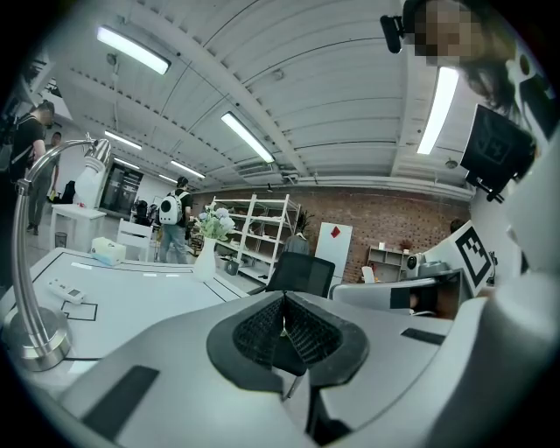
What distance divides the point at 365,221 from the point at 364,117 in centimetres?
186.5

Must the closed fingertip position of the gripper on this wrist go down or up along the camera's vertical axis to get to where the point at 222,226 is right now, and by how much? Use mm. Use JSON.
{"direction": "up", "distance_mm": 48}

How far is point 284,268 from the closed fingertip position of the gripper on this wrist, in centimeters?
105.2

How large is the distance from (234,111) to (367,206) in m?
3.07

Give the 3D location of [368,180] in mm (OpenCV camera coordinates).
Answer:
(1668, -859, 2222)

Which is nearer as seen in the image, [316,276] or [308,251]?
[316,276]

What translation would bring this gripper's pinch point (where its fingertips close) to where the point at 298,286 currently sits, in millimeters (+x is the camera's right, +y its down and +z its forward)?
(124, 438, 885)

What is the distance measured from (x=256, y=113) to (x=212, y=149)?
1964mm

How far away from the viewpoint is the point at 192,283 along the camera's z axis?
1.552ft

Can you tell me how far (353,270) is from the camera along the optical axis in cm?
232.0

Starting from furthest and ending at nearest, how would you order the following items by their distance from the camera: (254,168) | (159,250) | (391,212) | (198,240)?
(198,240)
(254,168)
(391,212)
(159,250)

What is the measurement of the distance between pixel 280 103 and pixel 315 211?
2214 mm

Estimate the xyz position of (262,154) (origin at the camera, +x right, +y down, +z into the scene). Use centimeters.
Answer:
(-36.1, -132.2, 228.6)

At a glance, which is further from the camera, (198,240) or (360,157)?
(198,240)

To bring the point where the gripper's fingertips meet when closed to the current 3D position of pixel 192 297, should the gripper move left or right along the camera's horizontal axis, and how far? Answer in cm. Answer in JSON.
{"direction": "left", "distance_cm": 32.7}

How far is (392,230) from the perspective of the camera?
6.988ft

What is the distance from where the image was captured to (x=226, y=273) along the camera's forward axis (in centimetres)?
284.3

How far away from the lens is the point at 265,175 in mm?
3217

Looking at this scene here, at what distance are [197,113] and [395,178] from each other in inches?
152.77

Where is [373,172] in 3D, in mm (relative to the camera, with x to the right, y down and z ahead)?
(2038, -1176, 2518)

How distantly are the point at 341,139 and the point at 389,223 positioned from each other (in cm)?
182.3

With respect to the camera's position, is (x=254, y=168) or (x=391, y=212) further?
(x=254, y=168)

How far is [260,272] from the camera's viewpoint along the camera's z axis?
3076 millimetres

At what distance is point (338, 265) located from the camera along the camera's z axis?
1957 mm

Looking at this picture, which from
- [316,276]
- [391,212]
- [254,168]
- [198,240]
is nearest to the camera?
[316,276]

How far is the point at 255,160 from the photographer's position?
3.14 m

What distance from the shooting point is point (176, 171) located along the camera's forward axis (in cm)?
445.9
